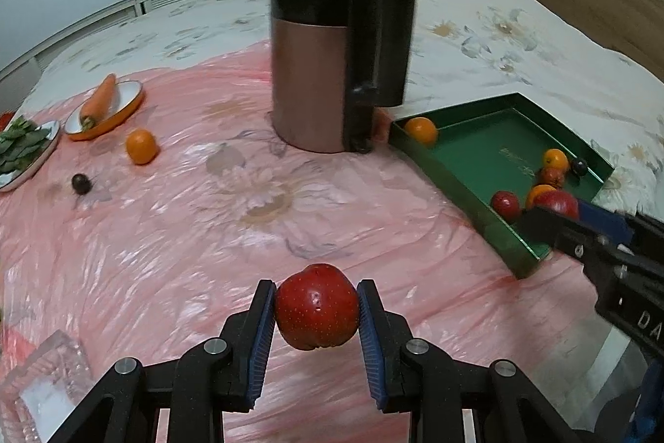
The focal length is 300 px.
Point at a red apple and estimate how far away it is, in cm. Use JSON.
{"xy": [317, 306], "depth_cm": 9.9}
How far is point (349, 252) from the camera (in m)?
0.24
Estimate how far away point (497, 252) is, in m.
0.23
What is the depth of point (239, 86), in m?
0.44
